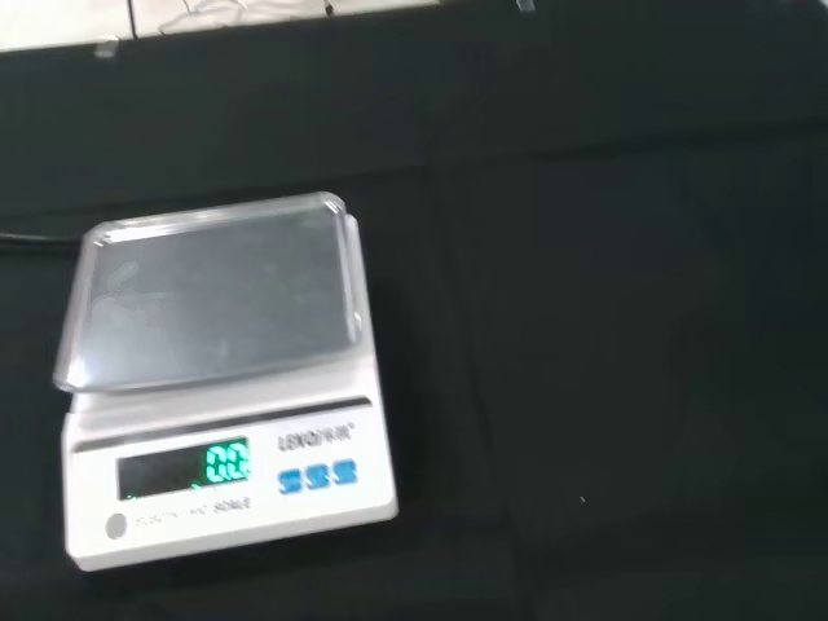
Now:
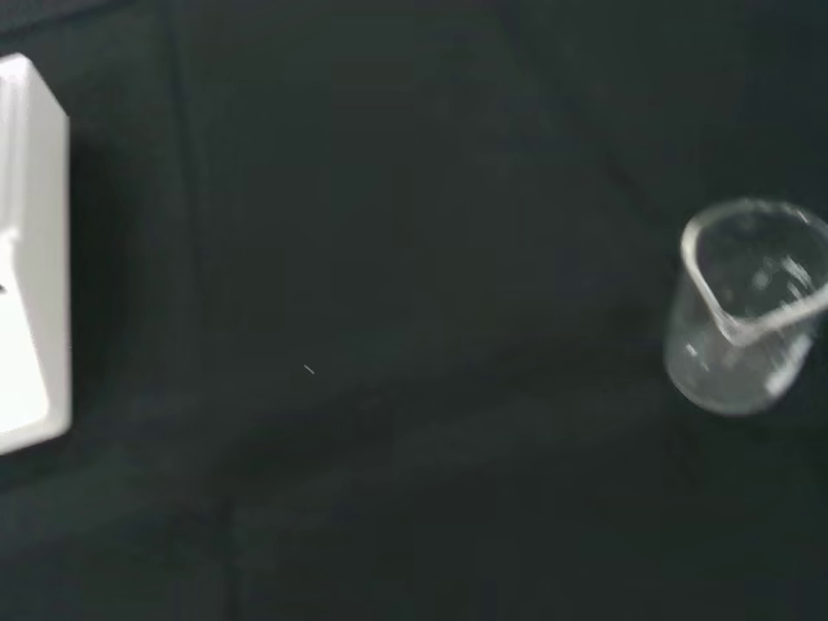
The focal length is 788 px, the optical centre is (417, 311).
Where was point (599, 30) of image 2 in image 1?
[799, 268]
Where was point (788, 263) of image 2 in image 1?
out of view
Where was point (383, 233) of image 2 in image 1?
[636, 409]
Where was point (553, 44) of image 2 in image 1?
[762, 274]
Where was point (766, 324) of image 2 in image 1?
out of view
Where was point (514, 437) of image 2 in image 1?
[761, 594]
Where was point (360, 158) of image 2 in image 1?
[610, 343]
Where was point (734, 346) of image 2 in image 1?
out of view
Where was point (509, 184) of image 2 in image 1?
[737, 385]
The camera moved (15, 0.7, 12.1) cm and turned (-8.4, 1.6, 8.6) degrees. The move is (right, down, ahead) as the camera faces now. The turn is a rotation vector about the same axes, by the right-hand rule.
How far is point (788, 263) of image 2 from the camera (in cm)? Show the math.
Same point in image 1: out of view, so can't triangulate
Estimated depth ~ 29.7 cm
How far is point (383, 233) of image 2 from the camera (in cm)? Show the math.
Same point in image 1: (636, 409)
Lens distortion: small
Corrected for the turn = (636, 409) rotated by (8.4, -1.6, -8.6) degrees = (615, 261)
Disparity in x = 615 - 383 = 232 px
Pixels from centre = 615 - 417 = 198 px
Depth = (focal length * move right - pixels from centre * move ahead) / disparity = (788 * 15 - 198 * 12.1) / 232 = (11820 - 2395.8) / 232 = 9424.2 / 232 = 40.6 cm
